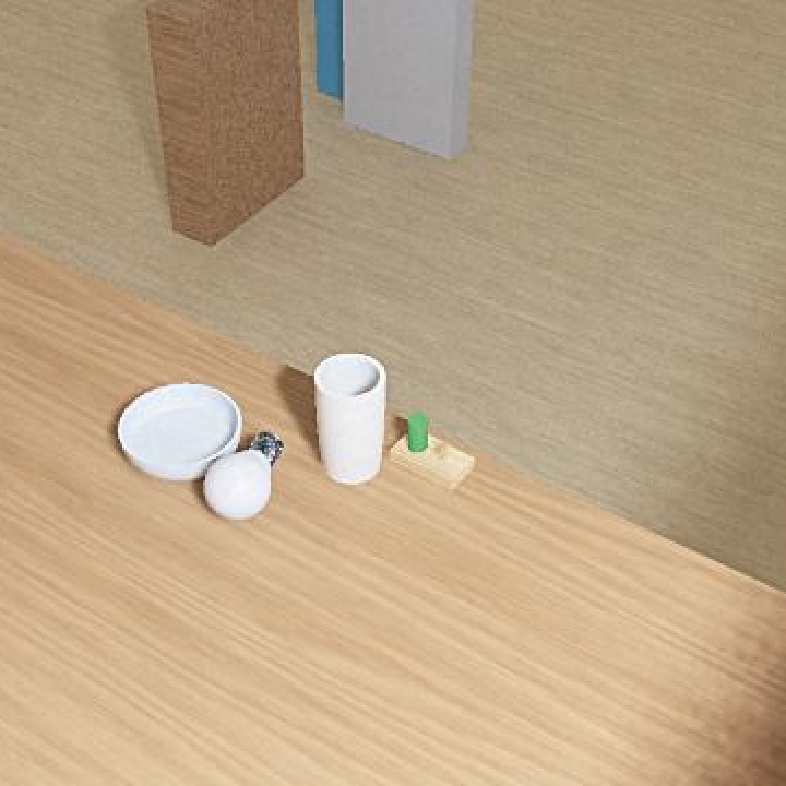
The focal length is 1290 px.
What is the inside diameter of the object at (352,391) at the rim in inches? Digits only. 1.9
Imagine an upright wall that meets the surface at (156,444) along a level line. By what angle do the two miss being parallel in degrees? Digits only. 90
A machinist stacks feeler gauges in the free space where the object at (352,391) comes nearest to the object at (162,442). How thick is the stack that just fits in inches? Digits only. 2.7
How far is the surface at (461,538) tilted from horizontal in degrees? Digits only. 0
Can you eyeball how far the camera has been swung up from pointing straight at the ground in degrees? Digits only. 48
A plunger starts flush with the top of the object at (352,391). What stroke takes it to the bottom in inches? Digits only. 3.7
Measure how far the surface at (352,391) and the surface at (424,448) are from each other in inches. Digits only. 3.1
